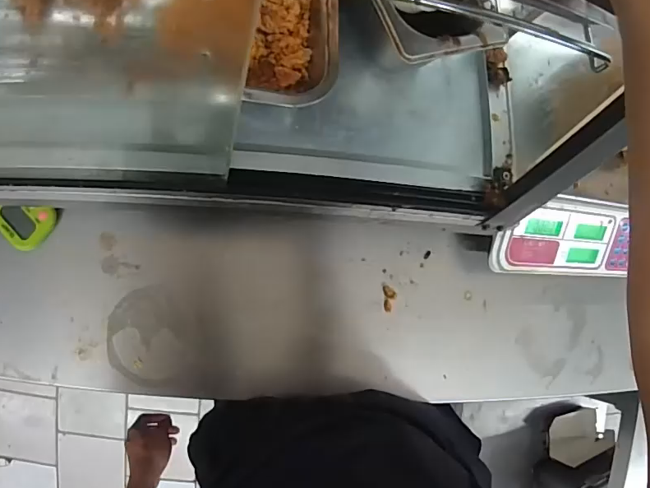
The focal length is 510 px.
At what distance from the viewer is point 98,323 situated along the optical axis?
49.2cm

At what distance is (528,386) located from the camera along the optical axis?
2.012ft

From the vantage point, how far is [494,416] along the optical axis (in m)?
1.286

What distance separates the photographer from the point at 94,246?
1.638 ft

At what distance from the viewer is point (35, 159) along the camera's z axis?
0.362 metres

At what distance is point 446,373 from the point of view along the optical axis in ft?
1.925

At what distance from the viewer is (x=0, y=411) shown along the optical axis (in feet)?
3.536
